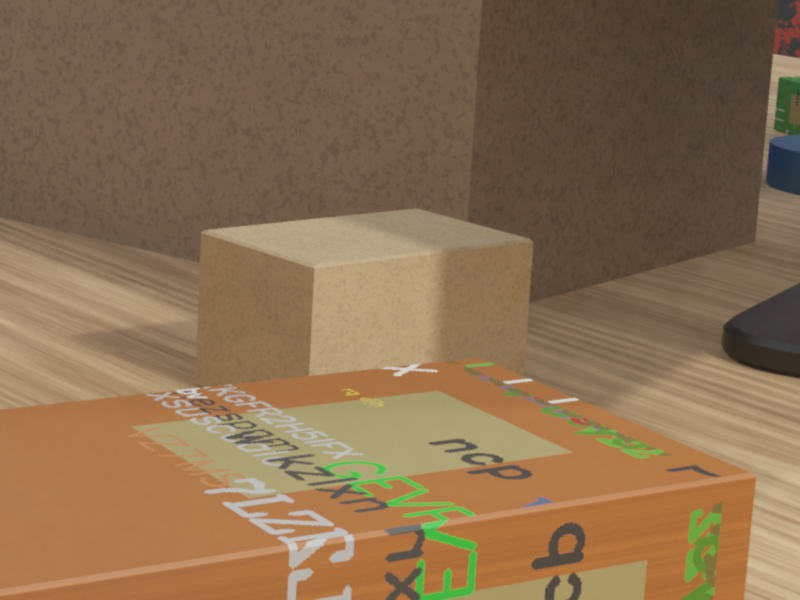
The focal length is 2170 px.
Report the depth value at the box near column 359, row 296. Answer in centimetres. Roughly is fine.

56 cm

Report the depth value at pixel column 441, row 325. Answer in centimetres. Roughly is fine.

58 cm

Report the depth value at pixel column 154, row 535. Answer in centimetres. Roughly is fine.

37 cm

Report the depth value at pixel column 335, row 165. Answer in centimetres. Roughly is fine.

71 cm

